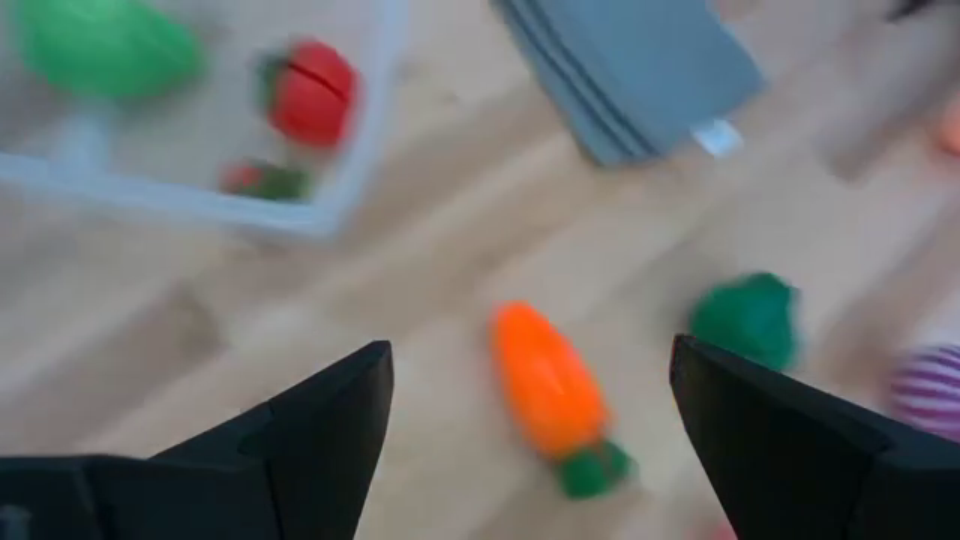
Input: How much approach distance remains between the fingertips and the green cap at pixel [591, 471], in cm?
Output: 6.8 cm
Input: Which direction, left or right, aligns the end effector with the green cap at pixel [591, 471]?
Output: right
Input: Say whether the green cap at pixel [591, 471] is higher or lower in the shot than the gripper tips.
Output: lower
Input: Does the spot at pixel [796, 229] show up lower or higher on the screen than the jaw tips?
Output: higher
